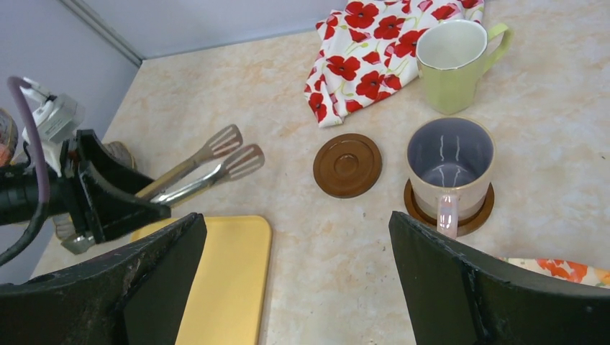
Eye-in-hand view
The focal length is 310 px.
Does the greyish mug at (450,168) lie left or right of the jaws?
right
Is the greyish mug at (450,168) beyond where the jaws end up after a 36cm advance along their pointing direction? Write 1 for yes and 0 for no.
0
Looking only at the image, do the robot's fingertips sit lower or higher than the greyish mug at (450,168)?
lower
